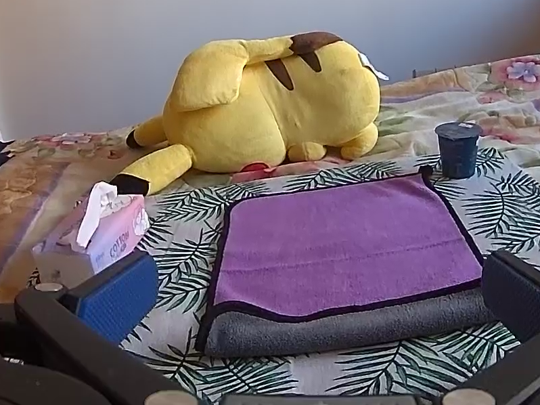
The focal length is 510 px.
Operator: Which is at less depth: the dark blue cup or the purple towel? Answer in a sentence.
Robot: In the comparison between the dark blue cup and the purple towel, the closer to the camera is the purple towel.
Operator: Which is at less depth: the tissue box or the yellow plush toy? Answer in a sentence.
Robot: In the comparison between the tissue box and the yellow plush toy, the closer to the camera is the tissue box.
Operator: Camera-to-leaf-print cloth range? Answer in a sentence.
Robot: The distance from the camera to the leaf-print cloth is 58.3 cm.
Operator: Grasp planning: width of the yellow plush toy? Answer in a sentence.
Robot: The estimated width of the yellow plush toy is 21.8 cm.
